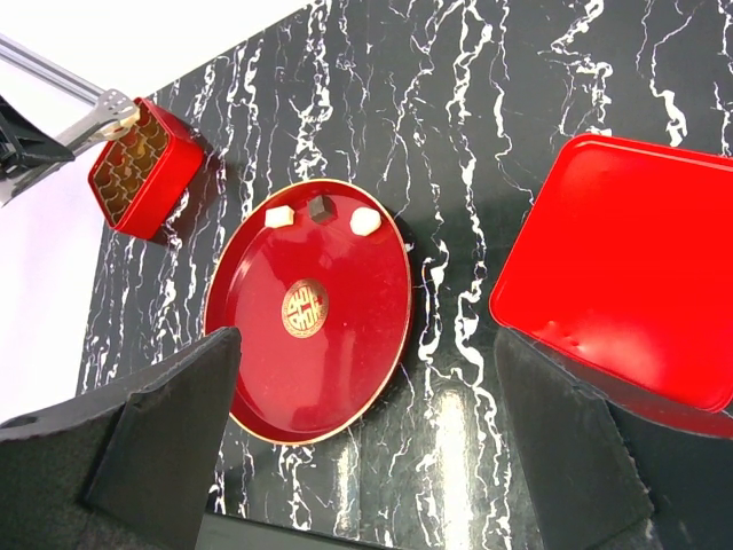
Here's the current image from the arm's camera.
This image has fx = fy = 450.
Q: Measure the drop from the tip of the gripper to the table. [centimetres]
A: roughly 27.8 centimetres
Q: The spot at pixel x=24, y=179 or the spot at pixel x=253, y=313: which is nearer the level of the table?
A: the spot at pixel x=253, y=313
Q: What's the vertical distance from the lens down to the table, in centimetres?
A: roughly 40.4 centimetres
